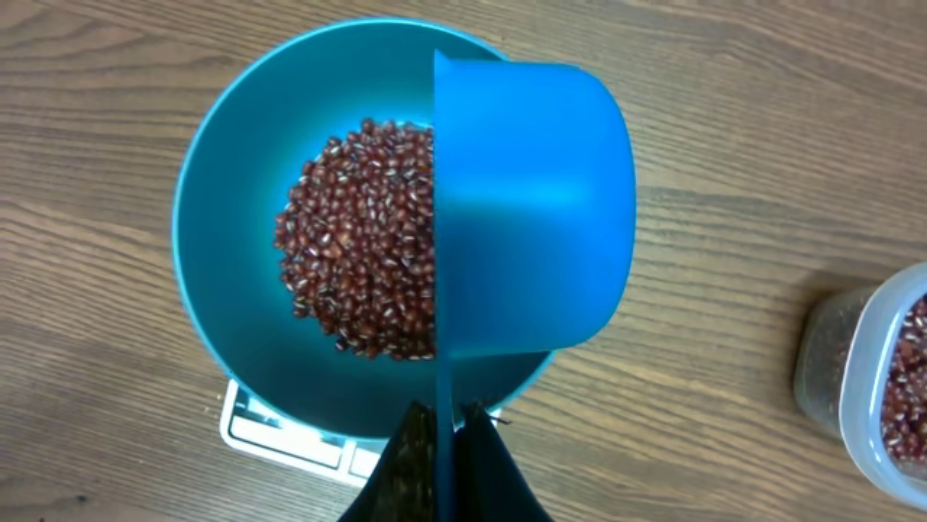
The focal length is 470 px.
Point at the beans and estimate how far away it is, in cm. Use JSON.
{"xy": [355, 248], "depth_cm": 23.0}
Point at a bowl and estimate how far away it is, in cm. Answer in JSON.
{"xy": [231, 203], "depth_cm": 21.3}
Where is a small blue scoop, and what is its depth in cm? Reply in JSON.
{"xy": [529, 203], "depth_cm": 9.3}
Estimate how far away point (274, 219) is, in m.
0.238
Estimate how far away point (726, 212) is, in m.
0.286
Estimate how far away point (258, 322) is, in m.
0.214
